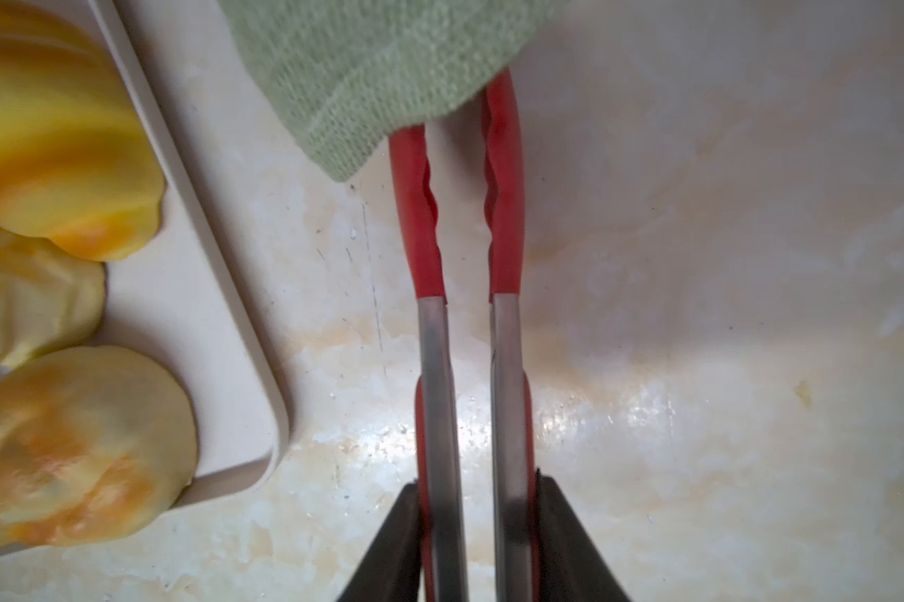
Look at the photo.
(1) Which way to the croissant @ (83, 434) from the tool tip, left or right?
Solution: left
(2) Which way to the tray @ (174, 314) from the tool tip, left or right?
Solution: left
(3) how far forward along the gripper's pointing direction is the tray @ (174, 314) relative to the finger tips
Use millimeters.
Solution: 84mm
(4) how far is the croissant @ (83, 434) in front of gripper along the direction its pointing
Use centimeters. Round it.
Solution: 4cm
